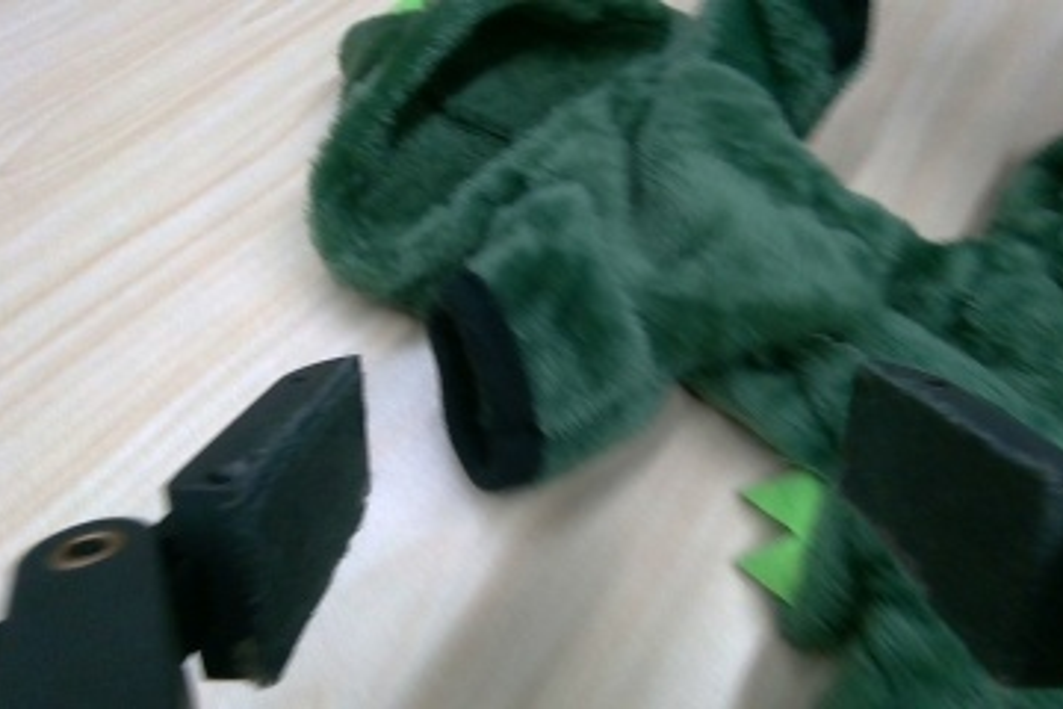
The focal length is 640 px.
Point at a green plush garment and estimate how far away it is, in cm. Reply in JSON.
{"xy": [577, 199], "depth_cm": 16.1}
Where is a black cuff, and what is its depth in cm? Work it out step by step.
Location: (485, 391)
Edge pixels: (456, 278), (508, 484)
Size in pixels = √((508 - 456)² + (484 - 278)²) = 212 px
Physical size ≈ 4.8 cm
Depth = focal length · physical size / size in pixels = 640 · 4.8 / 212 = 14.5 cm
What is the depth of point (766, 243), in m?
0.152
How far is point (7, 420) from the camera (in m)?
0.163
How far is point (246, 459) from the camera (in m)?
0.067
